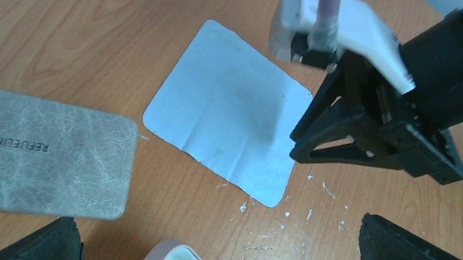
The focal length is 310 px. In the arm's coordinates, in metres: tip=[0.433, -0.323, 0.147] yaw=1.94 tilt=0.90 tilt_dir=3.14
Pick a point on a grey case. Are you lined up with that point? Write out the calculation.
Grey case: pixel (44, 156)
Spot straight below the gripper: (136, 242)
Offset right in the picture ≈ -0.063 m
Offset up in the picture ≈ 0.043 m
Picture right, in the arm's axes = (cos(yaw), sin(yaw)) = (cos(1.94), sin(1.94)) = (-0.361, 0.933)
Picture up, in the arm's axes = (-sin(yaw), cos(yaw)) = (-0.933, -0.361)
Move = offset right * picture right + offset up * picture up = -0.063 * (-0.361, 0.933) + 0.043 * (-0.933, -0.361) = (-0.017, -0.074) m
New position = tip + move = (0.433, -0.323) + (-0.017, -0.074) = (0.416, -0.397) m
Length of the move = sqrt((-0.017)^2 + (-0.074)^2) = 0.076 m
Lined up (within 0.02 m)? 0.076 >= 0.02, so no
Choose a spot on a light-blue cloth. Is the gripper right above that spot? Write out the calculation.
Light-blue cloth: pixel (226, 107)
Spot straight below the gripper: (136, 242)
Offset right in the picture ≈ 0.069 m
Offset up in the picture ≈ 0.115 m
Picture right, in the arm's axes = (cos(yaw), sin(yaw)) = (cos(1.94), sin(1.94)) = (-0.361, 0.933)
Picture up, in the arm's axes = (-sin(yaw), cos(yaw)) = (-0.933, -0.361)
Move = offset right * picture right + offset up * picture up = 0.069 * (-0.361, 0.933) + 0.115 * (-0.933, -0.361) = (-0.132, 0.023) m
New position = tip + move = (0.433, -0.323) + (-0.132, 0.023) = (0.301, -0.300) m
Length of the move = sqrt((-0.132)^2 + 0.023^2) = 0.134 m
Lined up (within 0.02 m)? 0.134 >= 0.02, so no
